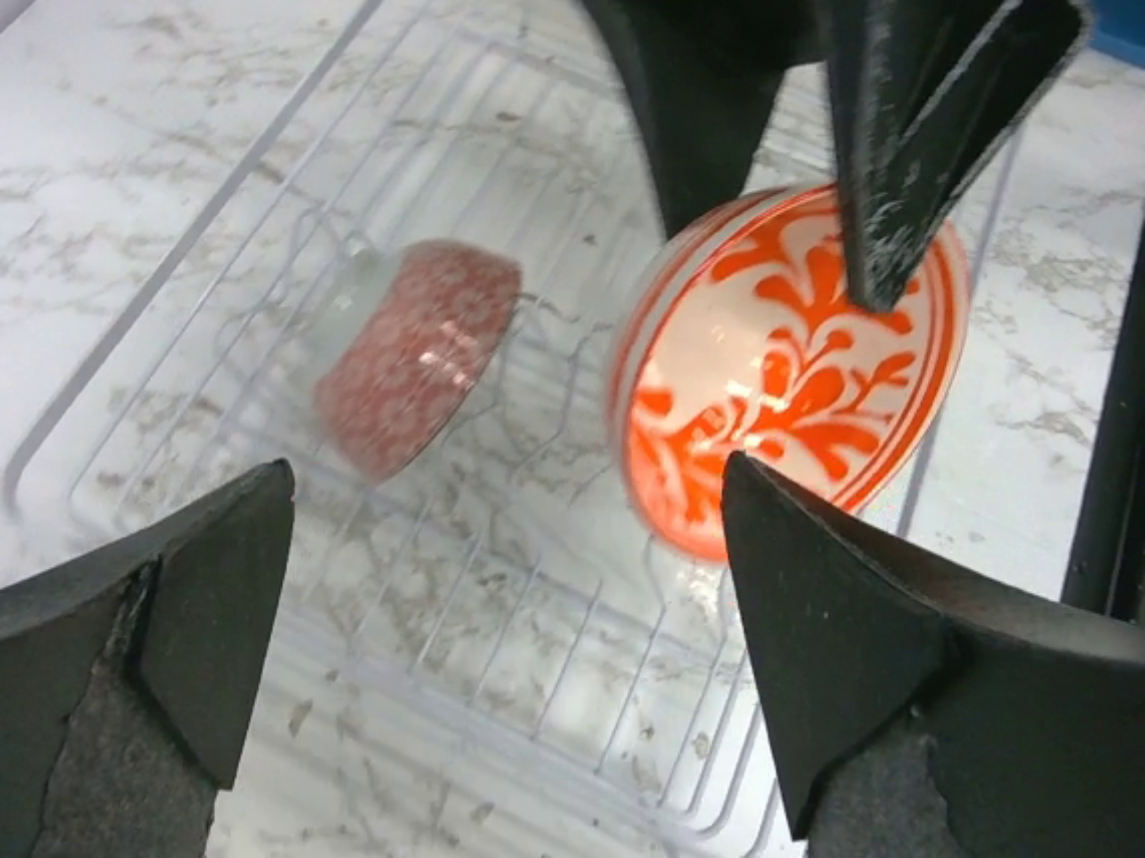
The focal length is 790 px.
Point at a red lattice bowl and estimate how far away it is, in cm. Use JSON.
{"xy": [418, 357], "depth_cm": 29.4}
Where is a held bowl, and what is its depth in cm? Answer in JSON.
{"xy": [797, 377], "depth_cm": 21.4}
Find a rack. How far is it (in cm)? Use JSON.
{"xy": [464, 638], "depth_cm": 37.2}
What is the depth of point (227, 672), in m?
0.115
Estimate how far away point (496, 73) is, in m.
0.506
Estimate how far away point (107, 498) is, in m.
0.390
